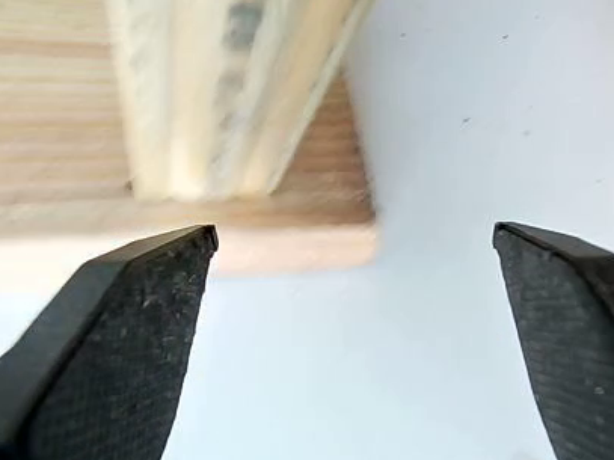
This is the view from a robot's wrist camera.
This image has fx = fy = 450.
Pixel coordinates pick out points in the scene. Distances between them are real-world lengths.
From pixel 21,220 to pixel 580,379 it is fourteen centimetres.
The estimated distance from pixel 567,427 to pixel 567,239 is three centimetres.
The distance from pixel 42,178 to pixel 119,288 is nine centimetres.
The range from the camera to pixel 567,239 is eight centimetres.
Seen from the camera, of pixel 21,220 and pixel 122,439 the further one is pixel 21,220.
From the lens, pixel 567,427 is about seven centimetres away.
Of pixel 580,379 and pixel 42,178, the more remote from the camera is pixel 42,178.
